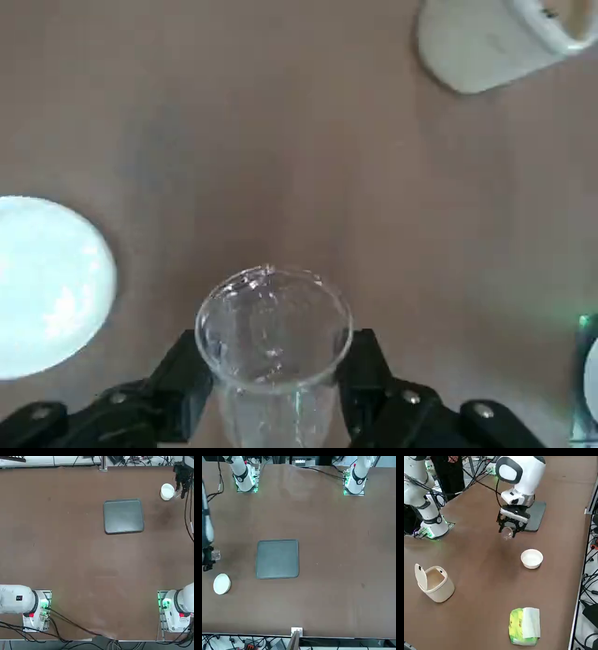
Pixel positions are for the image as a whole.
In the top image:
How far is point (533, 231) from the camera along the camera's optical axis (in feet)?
1.62

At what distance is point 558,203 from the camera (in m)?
0.52

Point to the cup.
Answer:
[273,335]

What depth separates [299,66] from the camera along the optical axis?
37.0 centimetres

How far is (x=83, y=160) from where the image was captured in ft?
0.96

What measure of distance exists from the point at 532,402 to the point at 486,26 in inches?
18.42

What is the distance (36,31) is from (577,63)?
27.09 inches

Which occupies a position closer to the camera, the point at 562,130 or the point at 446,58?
the point at 446,58

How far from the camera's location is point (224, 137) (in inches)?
13.31

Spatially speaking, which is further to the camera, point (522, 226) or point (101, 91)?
point (522, 226)

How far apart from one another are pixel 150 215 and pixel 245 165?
97 millimetres

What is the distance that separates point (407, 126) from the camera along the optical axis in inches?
16.49

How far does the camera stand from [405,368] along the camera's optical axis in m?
0.41

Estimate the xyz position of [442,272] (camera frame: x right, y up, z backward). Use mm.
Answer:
(167, -54, -430)

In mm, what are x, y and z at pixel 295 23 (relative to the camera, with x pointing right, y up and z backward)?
(-7, 211, -370)

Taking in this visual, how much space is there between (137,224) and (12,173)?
0.10 m

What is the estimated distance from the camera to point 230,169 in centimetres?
33.9

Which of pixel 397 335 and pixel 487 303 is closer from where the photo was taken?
pixel 397 335
